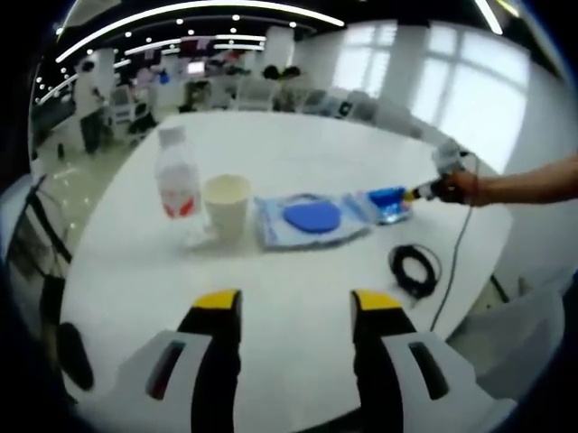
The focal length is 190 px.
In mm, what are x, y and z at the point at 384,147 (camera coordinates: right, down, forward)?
(451, -334, 863)

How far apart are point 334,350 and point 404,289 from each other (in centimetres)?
15.7

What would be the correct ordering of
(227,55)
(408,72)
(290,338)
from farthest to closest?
(227,55)
(408,72)
(290,338)

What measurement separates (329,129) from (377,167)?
0.385 meters

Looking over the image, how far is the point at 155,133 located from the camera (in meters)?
0.570

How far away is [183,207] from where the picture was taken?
0.203 meters

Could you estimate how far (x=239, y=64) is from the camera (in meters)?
4.041

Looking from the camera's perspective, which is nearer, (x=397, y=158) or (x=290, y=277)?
(x=290, y=277)

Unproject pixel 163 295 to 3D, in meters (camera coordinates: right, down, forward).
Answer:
(-0.169, 0.105, 0.186)

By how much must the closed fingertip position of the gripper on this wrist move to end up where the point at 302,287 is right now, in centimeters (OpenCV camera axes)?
(1.3, 4.8, 11.9)

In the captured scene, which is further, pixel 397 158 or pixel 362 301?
pixel 397 158

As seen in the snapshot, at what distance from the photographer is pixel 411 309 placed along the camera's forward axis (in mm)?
229

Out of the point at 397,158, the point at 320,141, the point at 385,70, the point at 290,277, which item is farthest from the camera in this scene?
the point at 385,70

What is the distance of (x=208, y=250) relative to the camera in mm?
257

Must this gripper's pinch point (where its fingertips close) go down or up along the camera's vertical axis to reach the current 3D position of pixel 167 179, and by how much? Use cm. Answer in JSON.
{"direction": "up", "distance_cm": 8.8}

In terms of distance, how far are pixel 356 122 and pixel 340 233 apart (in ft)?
7.417

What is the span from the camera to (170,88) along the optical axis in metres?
3.026

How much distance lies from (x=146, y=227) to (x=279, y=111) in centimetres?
252.2

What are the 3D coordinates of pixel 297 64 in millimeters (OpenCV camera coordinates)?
(70, -4828, 4873)

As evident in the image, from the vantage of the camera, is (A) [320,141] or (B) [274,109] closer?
(A) [320,141]

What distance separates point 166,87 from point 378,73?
4.527 metres

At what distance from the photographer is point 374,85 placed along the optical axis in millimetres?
2663

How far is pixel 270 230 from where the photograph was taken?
0.955 ft

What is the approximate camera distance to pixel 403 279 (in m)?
0.261

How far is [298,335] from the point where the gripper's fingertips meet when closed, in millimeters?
113

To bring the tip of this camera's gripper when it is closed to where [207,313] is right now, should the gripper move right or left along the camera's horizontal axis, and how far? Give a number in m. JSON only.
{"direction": "left", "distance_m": 0.041}

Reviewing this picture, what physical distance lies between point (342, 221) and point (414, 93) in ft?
9.549
